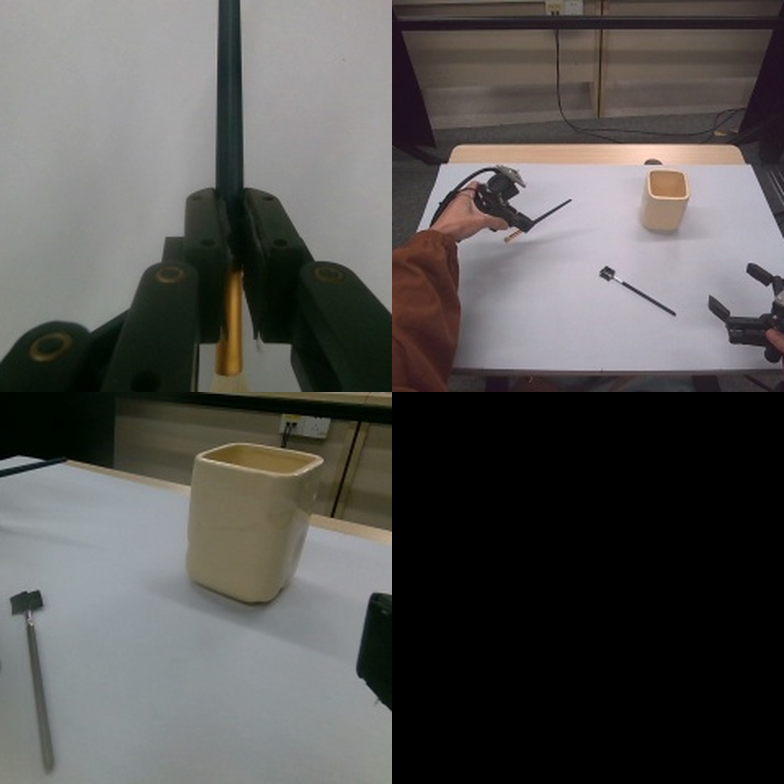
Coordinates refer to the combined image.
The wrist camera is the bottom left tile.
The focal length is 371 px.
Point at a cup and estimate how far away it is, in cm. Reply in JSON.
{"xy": [251, 521], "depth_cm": 26.3}
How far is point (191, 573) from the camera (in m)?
0.323
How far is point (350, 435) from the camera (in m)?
1.298
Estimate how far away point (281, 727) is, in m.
0.205
